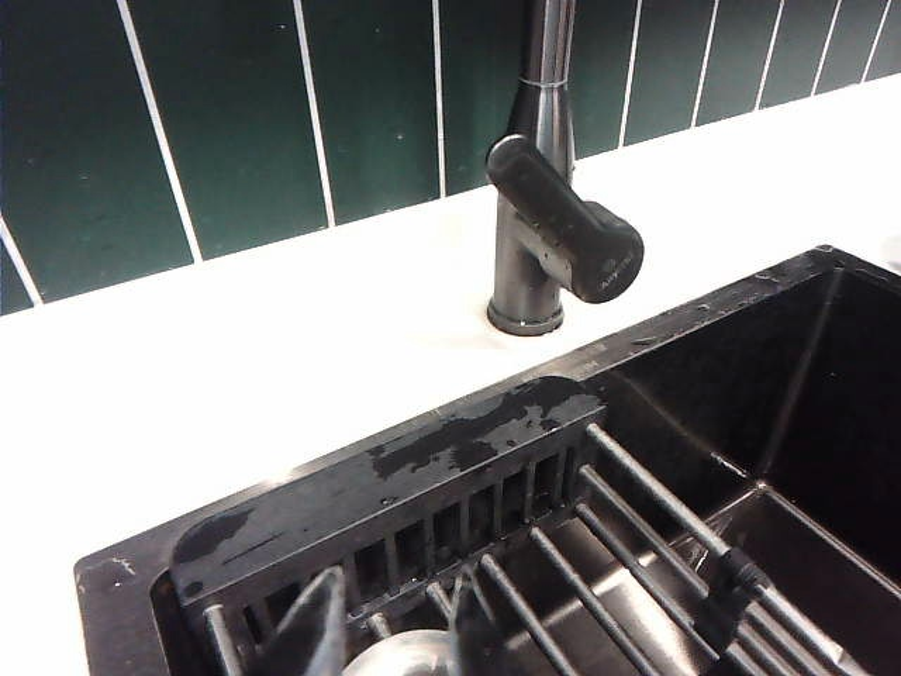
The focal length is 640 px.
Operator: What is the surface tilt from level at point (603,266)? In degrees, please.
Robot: 89
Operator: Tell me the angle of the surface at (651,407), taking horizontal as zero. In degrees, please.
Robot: 87
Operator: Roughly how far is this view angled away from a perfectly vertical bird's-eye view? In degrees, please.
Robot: 53
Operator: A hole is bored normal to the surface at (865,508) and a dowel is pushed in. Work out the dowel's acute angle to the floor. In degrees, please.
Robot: 2
